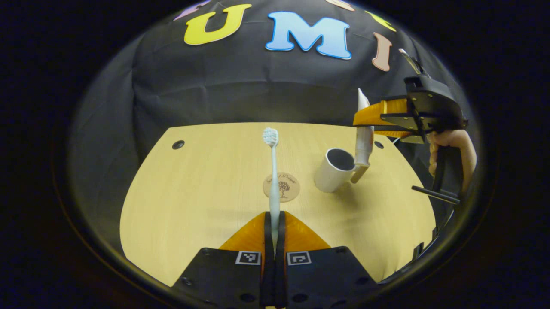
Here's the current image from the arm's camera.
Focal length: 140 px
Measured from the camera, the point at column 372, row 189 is 36.5 cm away.
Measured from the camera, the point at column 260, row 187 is 35.6 cm away.
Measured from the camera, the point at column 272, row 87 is 57.9 cm away.
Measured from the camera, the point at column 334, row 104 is 64.8 cm away.
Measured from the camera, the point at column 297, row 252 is 6.2 cm away.
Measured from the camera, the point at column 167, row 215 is 25.7 cm away.
